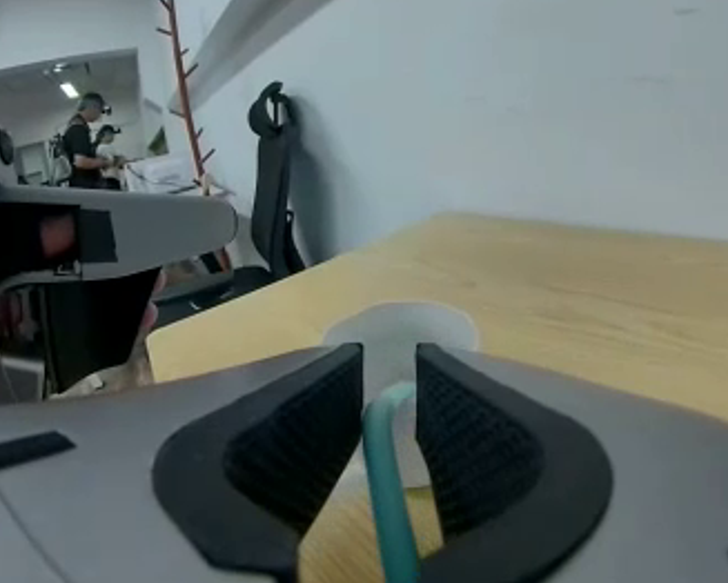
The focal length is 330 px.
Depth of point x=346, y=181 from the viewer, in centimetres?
Maybe 100.2 cm.

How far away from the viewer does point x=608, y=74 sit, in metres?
I'd say 0.349 m.

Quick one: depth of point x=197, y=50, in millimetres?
About 1268 mm from the camera.

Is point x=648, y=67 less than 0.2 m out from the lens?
no

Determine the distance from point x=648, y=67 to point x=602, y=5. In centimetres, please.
I'd say 11.8 cm.

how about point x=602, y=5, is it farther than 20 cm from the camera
yes

